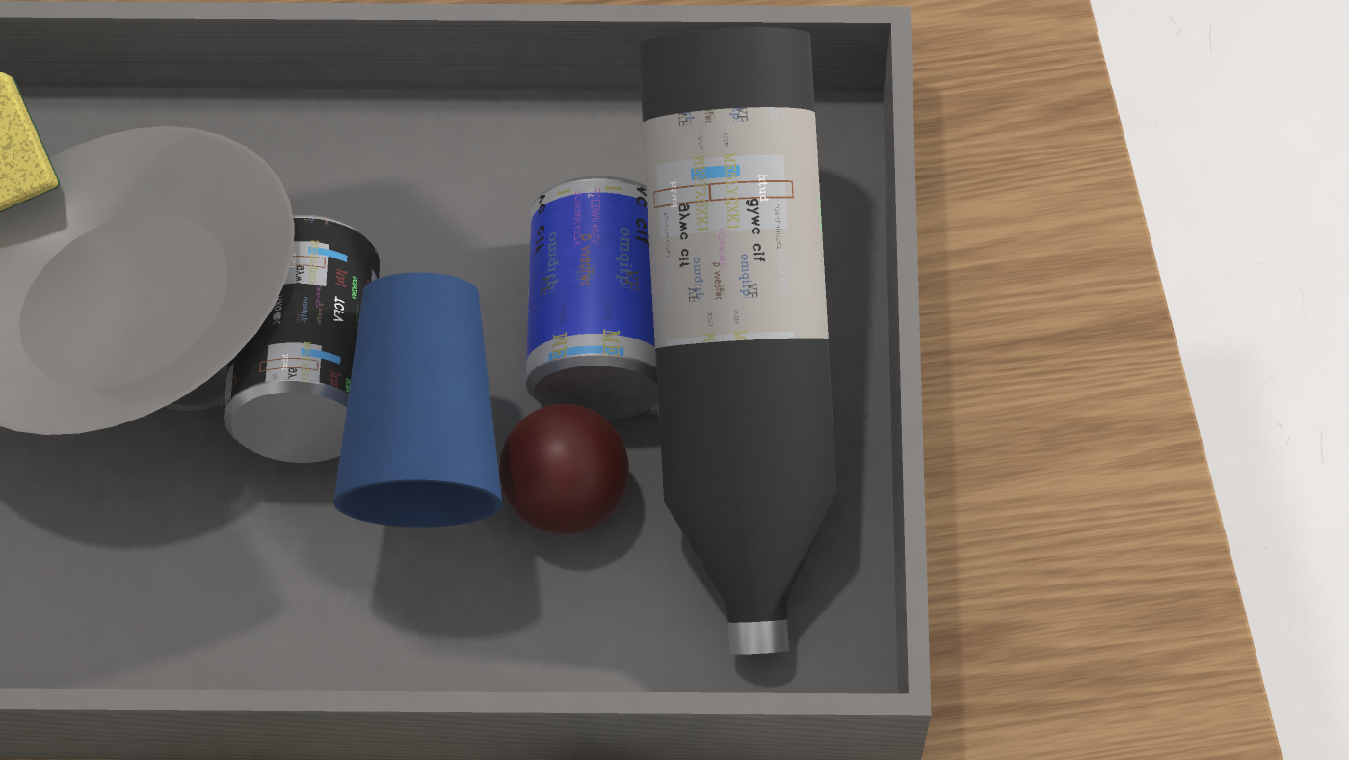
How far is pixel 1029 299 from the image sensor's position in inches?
67.07

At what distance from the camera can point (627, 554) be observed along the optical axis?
5.371 ft

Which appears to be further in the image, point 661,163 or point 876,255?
point 876,255

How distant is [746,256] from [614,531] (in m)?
0.175

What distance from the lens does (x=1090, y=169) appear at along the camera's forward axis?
1.738 metres

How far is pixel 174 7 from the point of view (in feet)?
5.560

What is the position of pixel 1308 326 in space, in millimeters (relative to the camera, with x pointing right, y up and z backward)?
(500, 42, -2496)

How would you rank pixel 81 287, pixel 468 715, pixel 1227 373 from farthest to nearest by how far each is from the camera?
pixel 1227 373
pixel 81 287
pixel 468 715

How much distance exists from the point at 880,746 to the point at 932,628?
0.084m

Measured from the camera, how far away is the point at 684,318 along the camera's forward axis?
157.2 centimetres

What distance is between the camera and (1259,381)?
2.475 meters

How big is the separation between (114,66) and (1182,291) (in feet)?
3.462

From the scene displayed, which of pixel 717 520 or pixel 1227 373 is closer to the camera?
pixel 717 520

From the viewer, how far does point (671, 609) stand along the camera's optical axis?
162.4 centimetres

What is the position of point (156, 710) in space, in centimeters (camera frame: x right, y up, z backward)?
(-25.0, -15.9, -152.5)

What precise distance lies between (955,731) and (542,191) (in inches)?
14.82

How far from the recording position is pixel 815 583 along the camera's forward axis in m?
1.630
